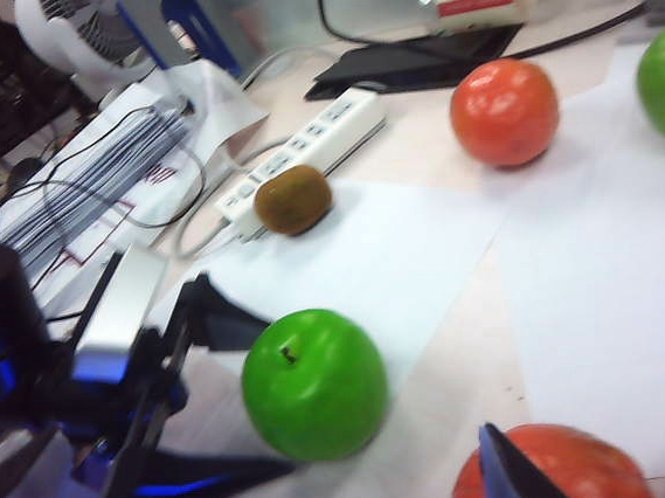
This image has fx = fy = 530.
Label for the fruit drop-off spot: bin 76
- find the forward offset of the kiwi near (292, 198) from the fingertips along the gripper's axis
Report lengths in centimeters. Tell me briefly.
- Roughly 34.3 cm ahead of the tips.
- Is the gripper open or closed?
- Open
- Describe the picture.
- A robot gripper reaches around a green apple on a cluttered tabletop with other red, green and brown fruit, white paper, cables and a power strip.
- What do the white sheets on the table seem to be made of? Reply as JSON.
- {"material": "paper"}
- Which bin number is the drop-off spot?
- Bin 76
